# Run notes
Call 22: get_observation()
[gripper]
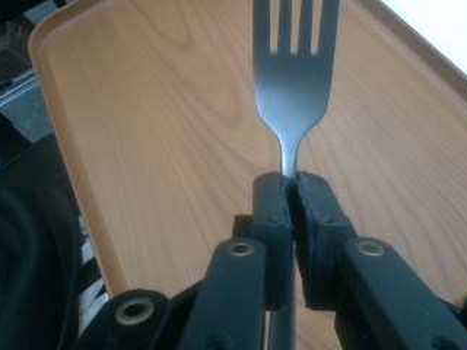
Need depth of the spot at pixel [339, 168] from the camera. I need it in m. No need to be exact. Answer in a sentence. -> The camera is 0.20 m from the spot at pixel [339, 168].
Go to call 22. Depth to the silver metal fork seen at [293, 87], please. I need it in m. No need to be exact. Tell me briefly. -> Roughly 0.10 m from the viewpoint.
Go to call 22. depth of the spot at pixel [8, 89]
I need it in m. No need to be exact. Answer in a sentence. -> The spot at pixel [8, 89] sits about 1.21 m away.
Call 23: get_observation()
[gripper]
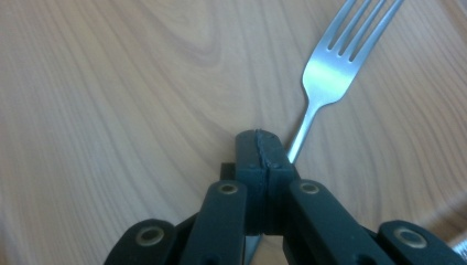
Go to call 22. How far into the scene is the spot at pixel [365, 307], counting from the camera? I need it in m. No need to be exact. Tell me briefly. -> Roughly 0.06 m.
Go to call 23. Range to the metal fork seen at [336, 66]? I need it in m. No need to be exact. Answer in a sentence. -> The metal fork seen at [336, 66] sits about 0.12 m away.
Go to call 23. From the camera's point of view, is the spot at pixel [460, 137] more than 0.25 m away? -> no
